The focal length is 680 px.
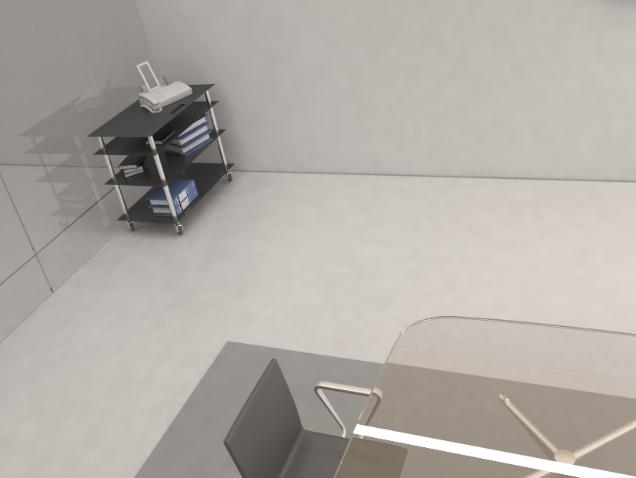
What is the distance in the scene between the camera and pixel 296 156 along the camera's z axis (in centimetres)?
572

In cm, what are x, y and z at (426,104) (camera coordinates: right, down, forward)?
(80, -99, 505)

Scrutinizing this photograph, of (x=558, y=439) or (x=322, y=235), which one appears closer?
(x=558, y=439)

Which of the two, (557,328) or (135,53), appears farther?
(135,53)

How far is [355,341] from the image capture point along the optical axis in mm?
3886

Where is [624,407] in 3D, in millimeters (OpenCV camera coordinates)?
(1010, 554, 2306)

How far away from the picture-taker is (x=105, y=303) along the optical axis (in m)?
4.60

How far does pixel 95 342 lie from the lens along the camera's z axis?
4.25 m

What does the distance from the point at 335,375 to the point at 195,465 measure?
0.86 metres

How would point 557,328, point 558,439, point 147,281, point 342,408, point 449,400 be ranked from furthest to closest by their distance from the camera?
point 147,281, point 342,408, point 557,328, point 449,400, point 558,439

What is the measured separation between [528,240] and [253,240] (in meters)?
1.90

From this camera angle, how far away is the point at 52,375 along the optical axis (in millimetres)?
4041

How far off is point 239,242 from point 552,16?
8.52ft

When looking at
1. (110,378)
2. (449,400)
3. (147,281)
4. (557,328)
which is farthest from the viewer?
(147,281)

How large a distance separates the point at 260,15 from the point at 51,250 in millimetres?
2316

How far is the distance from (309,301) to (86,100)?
2303 mm

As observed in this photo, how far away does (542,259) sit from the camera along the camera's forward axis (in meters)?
4.25

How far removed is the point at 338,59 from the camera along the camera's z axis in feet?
16.7

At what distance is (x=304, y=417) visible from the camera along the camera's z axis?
3453 mm

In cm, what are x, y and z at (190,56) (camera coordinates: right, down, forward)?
(-105, -150, 554)

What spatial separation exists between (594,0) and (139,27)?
341 cm

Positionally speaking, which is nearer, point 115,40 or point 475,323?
point 475,323

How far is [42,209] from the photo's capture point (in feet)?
15.3
